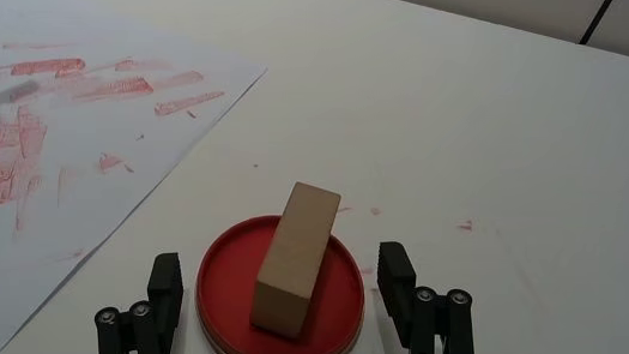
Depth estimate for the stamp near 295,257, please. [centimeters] Roughly 14.9 centimeters from the viewpoint.
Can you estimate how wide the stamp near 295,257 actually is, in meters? Something like 0.018 meters.
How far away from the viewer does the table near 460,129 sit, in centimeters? I'd estimate 27.4 centimeters.
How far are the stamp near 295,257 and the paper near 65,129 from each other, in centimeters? Around 15.2 centimeters, point to point.
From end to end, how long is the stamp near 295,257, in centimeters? Around 5.2 centimeters, longest side.
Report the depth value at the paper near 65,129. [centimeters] Close to 24.1 centimeters.
